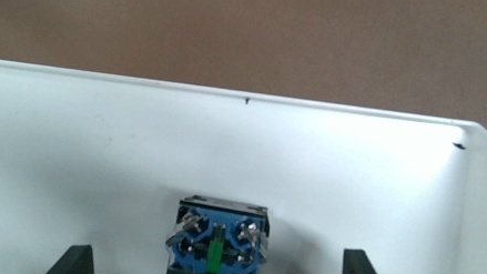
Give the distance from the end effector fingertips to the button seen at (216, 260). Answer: My estimate: 5 millimeters.
